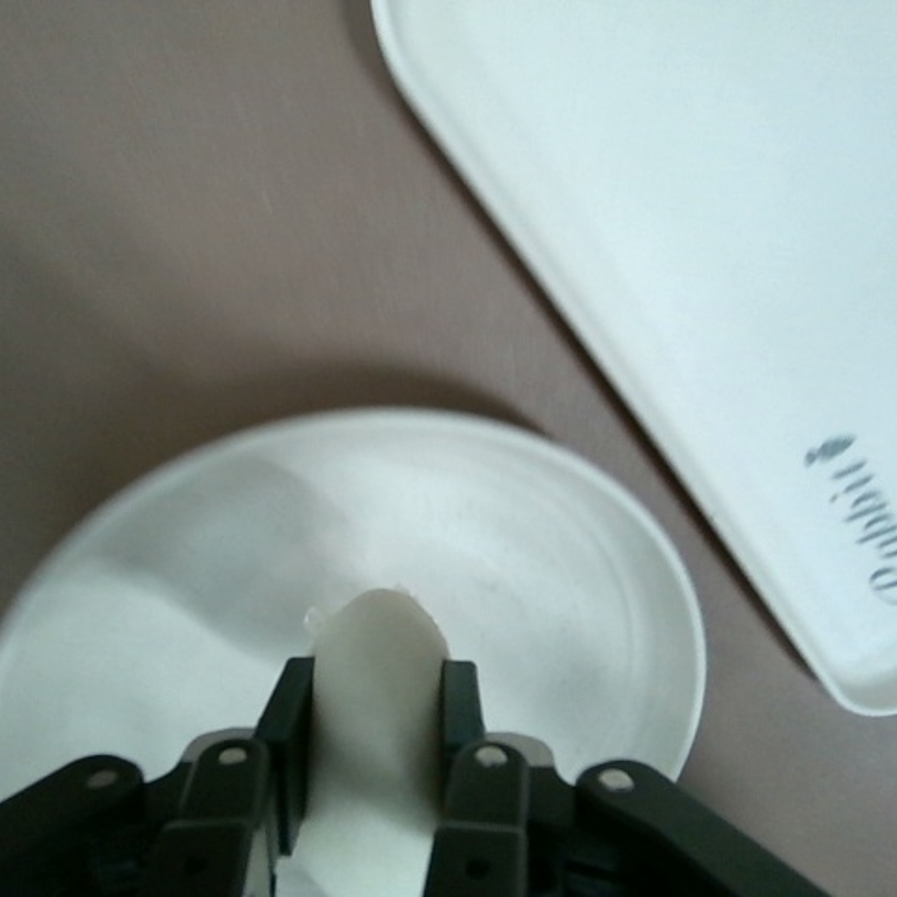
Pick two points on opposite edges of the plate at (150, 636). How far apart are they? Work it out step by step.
Physical size ~ 17.5 cm
Edge pixels: (7, 617), (688, 584)
Size in the image = sqrt((688 - 7)**2 + (617 - 584)**2) = 682 px
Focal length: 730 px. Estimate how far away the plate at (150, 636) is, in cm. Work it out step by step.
Depth = focal length * physical size / size in the image = 730 * 17.5 / 682 = 18.7 cm
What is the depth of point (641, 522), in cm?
18.6
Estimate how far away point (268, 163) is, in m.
0.16
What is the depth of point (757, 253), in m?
0.20
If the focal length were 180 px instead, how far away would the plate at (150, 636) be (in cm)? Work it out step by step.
Depth = focal length * physical size / size in the image = 180 * 17.5 / 682 = 4.6 cm
